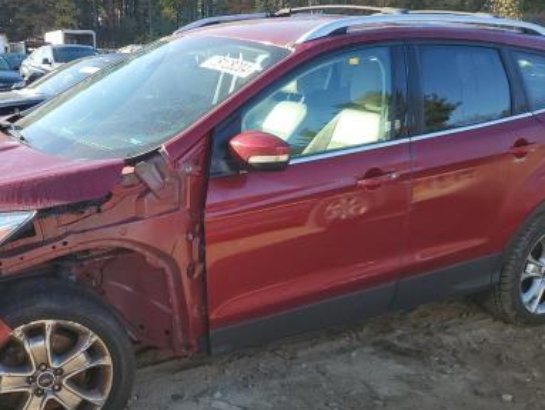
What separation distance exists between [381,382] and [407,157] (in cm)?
122

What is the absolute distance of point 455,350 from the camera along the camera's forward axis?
438cm

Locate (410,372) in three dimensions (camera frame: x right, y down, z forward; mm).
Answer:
(778, 946, 4067)

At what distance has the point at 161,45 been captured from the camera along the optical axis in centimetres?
436

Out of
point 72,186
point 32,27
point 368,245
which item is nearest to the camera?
point 72,186

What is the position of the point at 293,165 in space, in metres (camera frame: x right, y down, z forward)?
(0.10, -0.19, 3.45)

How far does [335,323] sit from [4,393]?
170cm

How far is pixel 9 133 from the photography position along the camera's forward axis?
12.7 feet

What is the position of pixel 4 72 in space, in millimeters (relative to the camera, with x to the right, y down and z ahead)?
(-6798, -3368, 18183)

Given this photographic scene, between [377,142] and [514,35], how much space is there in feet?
4.61

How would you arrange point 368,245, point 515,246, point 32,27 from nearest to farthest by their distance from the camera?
1. point 368,245
2. point 515,246
3. point 32,27

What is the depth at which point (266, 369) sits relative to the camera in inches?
156

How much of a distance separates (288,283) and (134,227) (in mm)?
848

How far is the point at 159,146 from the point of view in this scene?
320 cm

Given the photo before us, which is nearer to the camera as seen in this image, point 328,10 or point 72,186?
point 72,186

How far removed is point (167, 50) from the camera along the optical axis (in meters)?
4.18

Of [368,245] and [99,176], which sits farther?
[368,245]

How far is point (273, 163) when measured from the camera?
10.4 ft

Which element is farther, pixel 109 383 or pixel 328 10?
pixel 328 10

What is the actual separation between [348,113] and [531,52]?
5.08 feet

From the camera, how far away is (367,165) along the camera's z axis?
3676mm

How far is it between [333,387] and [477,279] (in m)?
1.17

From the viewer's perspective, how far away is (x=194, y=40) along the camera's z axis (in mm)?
4123
